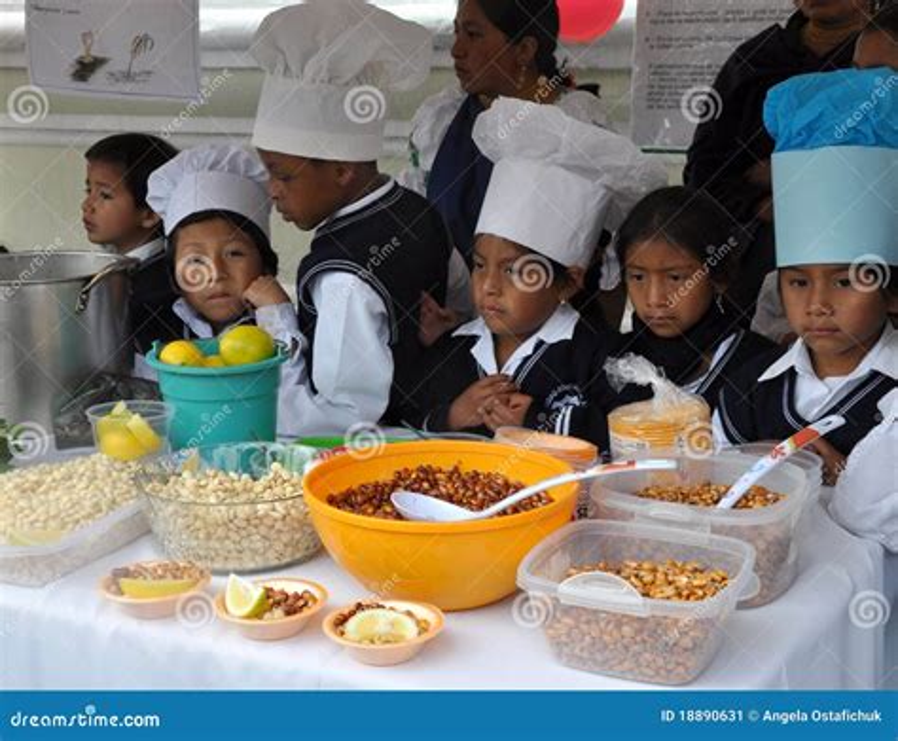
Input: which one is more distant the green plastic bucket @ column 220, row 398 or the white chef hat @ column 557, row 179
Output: white chef hat
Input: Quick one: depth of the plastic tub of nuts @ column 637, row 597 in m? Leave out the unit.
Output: 1.60
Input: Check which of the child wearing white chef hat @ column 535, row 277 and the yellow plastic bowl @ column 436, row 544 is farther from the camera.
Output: child wearing white chef hat
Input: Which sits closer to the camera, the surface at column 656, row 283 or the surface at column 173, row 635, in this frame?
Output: surface at column 173, row 635
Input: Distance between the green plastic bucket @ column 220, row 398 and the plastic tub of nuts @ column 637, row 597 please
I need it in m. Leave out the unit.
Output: 0.66
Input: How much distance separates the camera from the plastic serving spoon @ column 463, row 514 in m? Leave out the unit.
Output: 1.74
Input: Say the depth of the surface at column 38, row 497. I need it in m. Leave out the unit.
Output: 1.90
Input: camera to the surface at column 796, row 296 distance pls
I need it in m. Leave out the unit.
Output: 2.17
